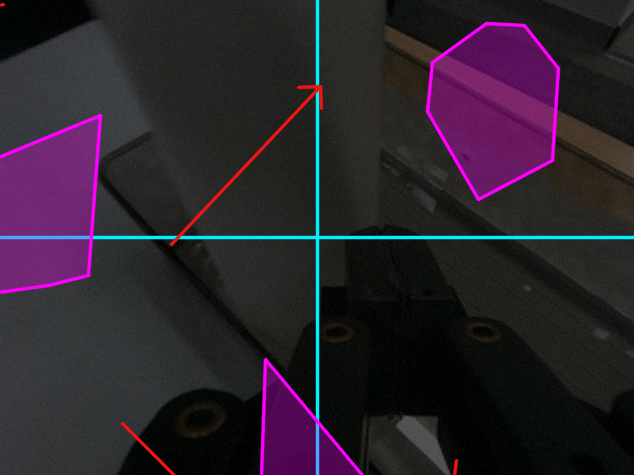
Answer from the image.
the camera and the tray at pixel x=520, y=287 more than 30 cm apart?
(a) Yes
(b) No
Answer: b
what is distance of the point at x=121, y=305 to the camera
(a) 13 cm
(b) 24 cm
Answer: b
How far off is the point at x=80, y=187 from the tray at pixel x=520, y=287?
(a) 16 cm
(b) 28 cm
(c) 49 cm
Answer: b
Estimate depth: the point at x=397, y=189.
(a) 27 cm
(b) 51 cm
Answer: a
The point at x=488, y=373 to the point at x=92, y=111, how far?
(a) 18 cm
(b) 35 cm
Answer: b
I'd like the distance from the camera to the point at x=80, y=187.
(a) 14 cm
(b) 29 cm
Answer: b
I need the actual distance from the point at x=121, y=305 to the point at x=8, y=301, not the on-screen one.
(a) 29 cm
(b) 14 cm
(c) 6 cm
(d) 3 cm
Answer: c
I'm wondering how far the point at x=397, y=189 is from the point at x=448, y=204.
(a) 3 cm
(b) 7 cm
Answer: a
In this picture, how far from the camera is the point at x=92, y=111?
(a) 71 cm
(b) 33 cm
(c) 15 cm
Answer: b
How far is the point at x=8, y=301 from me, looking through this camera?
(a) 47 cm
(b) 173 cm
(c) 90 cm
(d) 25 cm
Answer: d
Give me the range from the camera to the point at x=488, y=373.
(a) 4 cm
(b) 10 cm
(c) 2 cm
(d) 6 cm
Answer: d
